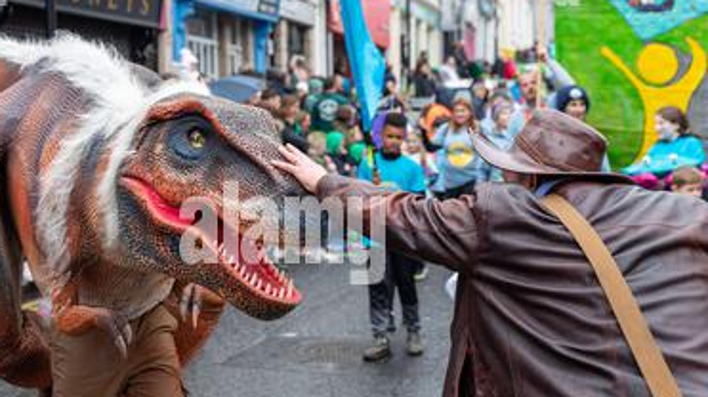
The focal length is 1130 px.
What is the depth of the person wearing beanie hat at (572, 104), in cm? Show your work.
Opposite edges: (575, 84), (575, 117)
True size ≈ 25.0 cm
Size in pixels = 117 - 84 = 33 px
Depth = focal length × true size / size in pixels = 1130 × 25.0 / 33 = 856.1 cm
